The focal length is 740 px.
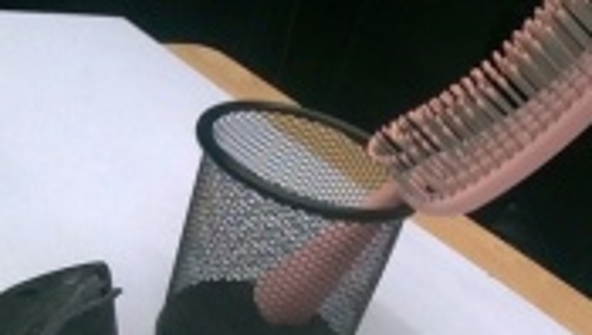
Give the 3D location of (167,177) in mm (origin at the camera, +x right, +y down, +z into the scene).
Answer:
(-73, 7, 440)

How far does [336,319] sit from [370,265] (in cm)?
2.6

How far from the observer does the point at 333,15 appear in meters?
1.557

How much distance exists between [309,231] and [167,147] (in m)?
0.237

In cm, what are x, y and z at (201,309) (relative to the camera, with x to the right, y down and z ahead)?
(-3.6, 5.5, 28.5)

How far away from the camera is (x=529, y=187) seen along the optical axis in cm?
208.4

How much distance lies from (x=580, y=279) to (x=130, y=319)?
1.573m

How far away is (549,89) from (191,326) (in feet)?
0.534

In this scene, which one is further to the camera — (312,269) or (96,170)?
(96,170)

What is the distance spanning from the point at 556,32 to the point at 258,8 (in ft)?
4.425

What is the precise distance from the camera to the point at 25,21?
58.6cm

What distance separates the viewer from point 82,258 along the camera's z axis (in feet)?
1.139

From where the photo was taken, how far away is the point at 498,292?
0.434 metres

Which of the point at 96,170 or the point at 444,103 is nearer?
the point at 444,103

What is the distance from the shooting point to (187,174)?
451 mm

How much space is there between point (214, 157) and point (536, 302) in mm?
296

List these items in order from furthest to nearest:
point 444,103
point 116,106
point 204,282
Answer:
point 116,106, point 204,282, point 444,103

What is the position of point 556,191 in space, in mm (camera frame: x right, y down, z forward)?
(700, 63, 1909)

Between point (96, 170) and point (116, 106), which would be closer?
point (96, 170)

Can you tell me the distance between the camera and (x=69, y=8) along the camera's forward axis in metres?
1.389

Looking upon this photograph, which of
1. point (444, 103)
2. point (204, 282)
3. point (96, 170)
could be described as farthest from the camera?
point (96, 170)

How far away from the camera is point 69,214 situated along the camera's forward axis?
0.376 metres

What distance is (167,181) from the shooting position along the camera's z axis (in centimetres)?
43.7
